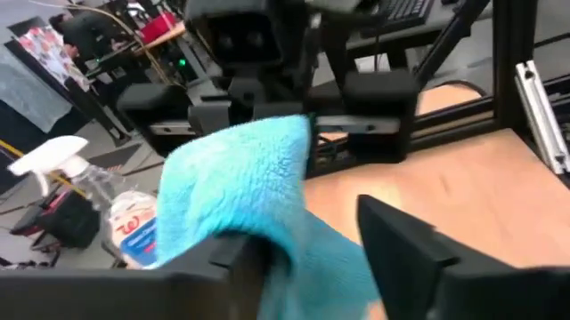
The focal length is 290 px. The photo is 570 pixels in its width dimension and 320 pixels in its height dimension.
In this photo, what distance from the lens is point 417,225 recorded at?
0.258 feet

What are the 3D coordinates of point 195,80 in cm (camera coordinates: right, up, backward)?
(-145.8, 131.0, -457.2)

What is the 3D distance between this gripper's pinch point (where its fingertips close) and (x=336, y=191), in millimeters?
391

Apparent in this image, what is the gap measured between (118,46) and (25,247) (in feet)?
8.79

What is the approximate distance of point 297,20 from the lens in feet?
0.54

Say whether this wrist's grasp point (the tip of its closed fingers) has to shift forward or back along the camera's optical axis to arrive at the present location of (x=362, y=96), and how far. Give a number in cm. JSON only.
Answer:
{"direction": "forward", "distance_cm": 5.6}

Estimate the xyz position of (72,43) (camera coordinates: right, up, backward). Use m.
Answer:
(-2.697, 1.507, -3.586)

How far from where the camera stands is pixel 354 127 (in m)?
0.18

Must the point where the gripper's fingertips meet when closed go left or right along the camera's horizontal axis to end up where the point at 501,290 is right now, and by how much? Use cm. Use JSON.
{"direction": "right", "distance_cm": 2.2}

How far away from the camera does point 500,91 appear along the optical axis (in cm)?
41.1

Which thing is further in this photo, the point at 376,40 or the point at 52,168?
the point at 376,40

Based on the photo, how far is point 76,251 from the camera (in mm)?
2408

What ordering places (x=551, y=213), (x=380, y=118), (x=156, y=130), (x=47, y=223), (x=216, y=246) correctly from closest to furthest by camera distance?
(x=216, y=246)
(x=380, y=118)
(x=156, y=130)
(x=551, y=213)
(x=47, y=223)

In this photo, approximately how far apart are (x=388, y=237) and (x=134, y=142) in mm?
4336

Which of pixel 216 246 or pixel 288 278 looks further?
pixel 288 278

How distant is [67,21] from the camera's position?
11.503 ft

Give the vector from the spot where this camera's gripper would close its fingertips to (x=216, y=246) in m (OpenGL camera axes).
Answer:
(-0.026, 0.000, 0.043)

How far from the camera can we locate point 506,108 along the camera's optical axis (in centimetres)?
42.3

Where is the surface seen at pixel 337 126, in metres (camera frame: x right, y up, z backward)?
(0.032, 0.023, -0.185)

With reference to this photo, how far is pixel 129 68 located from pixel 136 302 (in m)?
4.53

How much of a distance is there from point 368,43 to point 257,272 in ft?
2.55

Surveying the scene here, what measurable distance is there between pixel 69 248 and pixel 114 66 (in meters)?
2.43

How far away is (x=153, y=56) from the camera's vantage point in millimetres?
4031

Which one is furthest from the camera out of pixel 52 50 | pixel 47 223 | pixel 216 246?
pixel 52 50

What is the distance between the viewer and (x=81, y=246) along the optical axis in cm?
238.2

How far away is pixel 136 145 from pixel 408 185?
13.030 ft

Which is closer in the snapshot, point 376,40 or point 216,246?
point 216,246
